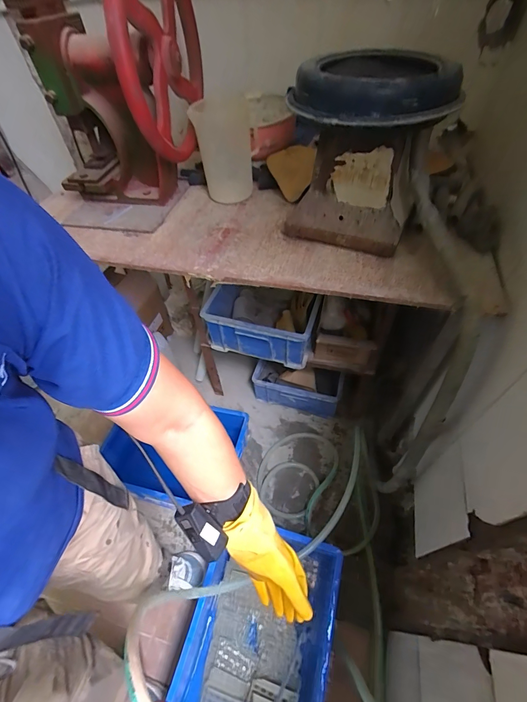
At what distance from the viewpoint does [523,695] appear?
391 millimetres

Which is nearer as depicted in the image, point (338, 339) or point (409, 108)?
point (409, 108)

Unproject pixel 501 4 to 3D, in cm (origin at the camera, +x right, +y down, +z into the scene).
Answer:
(59.9, -87.2, 81.4)

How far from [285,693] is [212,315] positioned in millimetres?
1010

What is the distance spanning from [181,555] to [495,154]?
4.816ft

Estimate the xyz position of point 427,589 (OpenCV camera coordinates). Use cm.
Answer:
(38.7, 56.2, 76.3)

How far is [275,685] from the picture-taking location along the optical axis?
0.82 metres

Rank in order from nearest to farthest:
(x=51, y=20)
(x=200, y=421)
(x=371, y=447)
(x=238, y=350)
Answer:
1. (x=200, y=421)
2. (x=51, y=20)
3. (x=238, y=350)
4. (x=371, y=447)

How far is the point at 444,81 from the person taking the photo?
470 mm

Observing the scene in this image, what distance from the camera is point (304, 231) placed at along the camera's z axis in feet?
2.28

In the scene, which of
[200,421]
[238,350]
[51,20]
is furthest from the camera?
[238,350]

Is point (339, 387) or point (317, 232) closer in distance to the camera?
point (317, 232)

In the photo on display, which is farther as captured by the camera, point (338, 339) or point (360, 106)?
point (338, 339)

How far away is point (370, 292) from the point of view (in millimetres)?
600

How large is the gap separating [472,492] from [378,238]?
0.50 meters

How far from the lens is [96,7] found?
0.90 m

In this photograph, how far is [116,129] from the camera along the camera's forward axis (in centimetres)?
73.8

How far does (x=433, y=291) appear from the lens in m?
0.60

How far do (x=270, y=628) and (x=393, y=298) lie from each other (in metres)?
0.96

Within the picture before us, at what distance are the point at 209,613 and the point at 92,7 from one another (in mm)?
1744

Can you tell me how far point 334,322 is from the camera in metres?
1.07

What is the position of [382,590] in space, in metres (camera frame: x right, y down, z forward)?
(0.347, 0.703, 0.948)

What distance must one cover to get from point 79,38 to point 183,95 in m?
0.22
